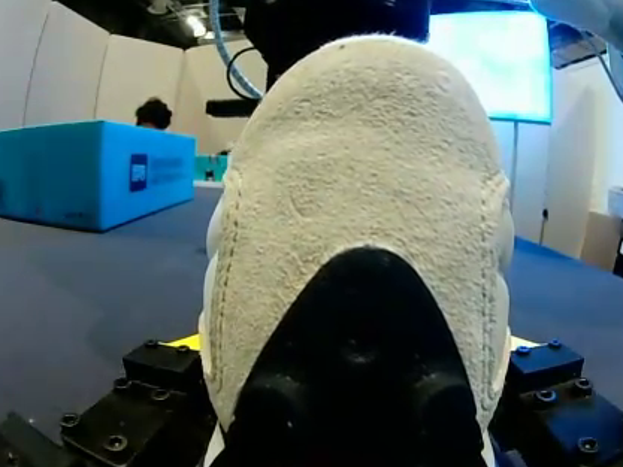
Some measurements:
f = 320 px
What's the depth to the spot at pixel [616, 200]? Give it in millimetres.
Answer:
1771
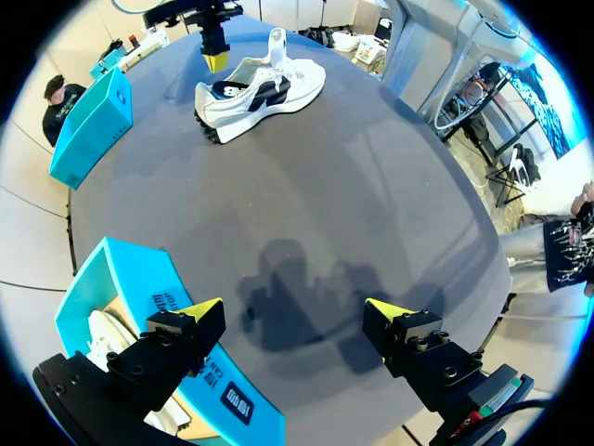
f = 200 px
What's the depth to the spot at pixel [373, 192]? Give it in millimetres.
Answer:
319
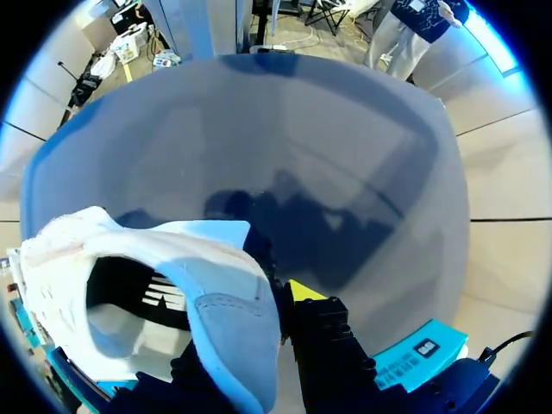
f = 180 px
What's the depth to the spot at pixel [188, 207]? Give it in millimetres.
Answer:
228
